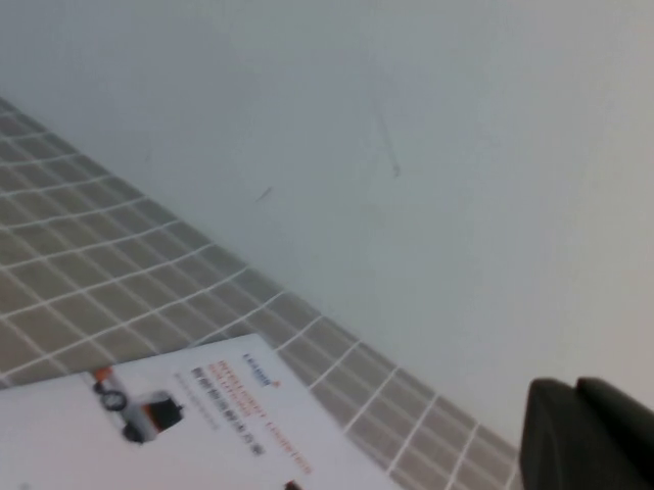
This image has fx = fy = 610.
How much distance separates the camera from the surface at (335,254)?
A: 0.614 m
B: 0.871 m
A
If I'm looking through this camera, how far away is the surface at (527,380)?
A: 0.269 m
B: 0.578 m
B
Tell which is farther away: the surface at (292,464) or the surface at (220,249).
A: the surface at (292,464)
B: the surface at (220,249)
B
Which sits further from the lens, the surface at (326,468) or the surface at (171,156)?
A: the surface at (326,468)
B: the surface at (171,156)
B
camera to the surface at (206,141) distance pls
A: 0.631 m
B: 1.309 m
A
